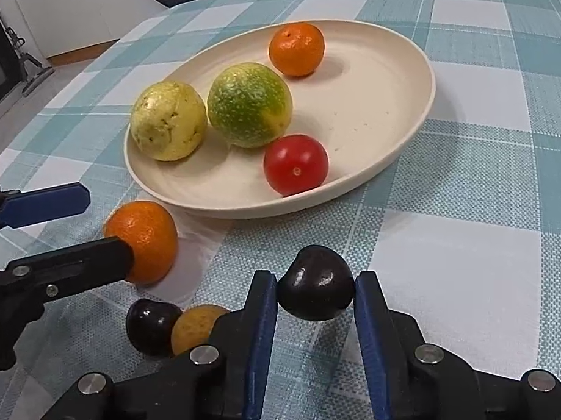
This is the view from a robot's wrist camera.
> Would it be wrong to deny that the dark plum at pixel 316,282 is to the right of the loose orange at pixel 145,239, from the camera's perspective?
Yes.
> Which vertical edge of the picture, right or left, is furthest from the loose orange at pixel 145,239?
Right.
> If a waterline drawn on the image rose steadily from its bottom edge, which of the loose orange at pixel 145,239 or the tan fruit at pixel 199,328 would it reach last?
The loose orange.
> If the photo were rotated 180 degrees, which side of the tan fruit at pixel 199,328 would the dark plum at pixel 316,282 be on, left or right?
Left.
